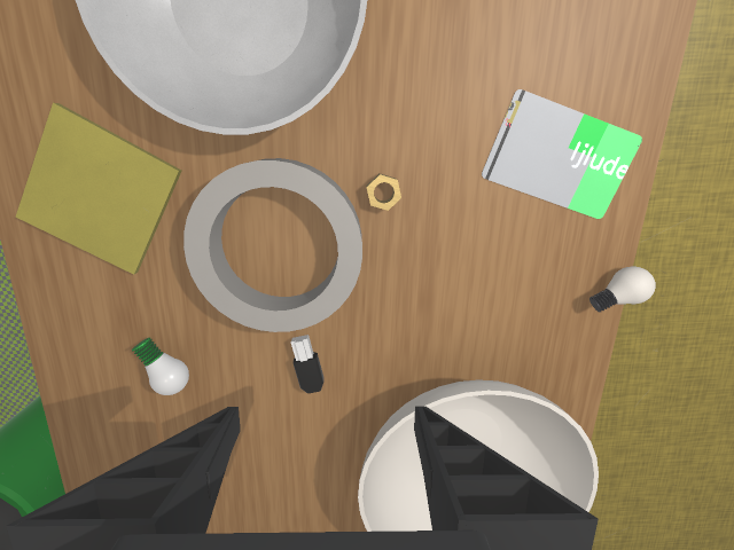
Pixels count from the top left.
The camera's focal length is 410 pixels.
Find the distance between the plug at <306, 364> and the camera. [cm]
Maybe 28.3 cm.
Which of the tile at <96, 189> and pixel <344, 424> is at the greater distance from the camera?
Pixel <344, 424> is further away.
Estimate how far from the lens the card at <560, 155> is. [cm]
About 25.4 cm.
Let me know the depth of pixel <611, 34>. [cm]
Close to 23.5 cm.
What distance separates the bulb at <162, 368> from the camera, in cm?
About 27.2 cm from the camera.
